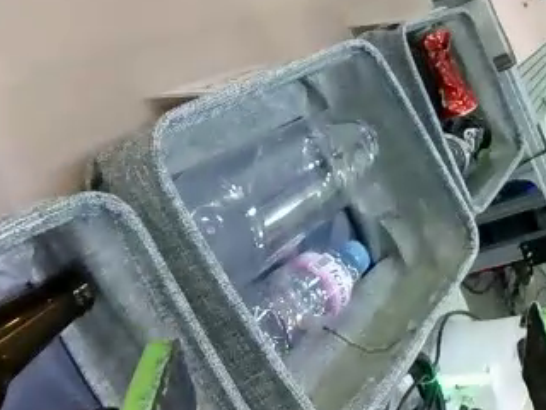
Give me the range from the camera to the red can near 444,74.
Approximately 0.79 meters.
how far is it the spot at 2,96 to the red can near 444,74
About 0.59 meters.
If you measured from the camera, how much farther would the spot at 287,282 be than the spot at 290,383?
0.12 meters farther.
